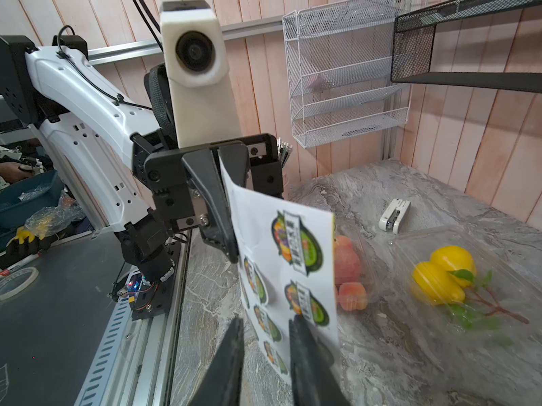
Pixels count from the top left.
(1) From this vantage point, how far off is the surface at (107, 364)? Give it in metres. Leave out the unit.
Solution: 0.373
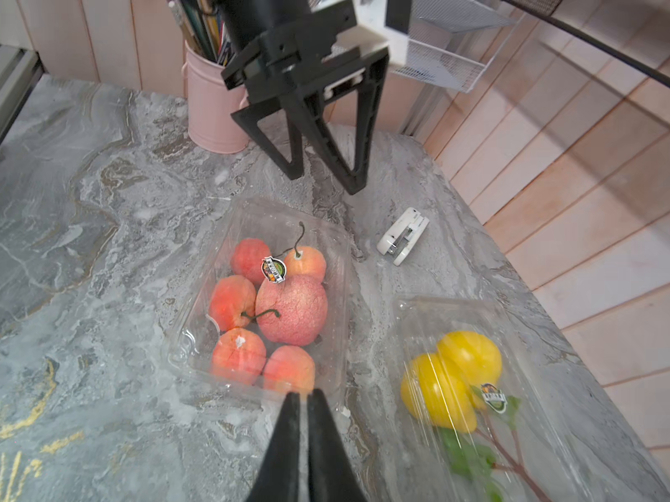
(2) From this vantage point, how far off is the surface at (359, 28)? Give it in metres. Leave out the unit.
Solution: 0.174
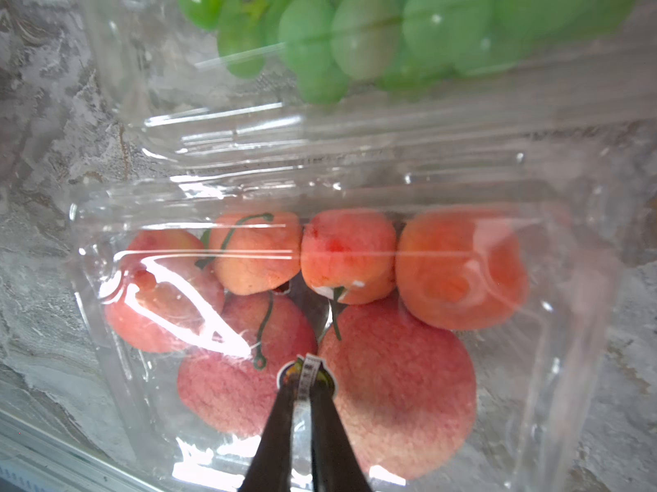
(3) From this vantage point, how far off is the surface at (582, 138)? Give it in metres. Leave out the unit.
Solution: 0.116
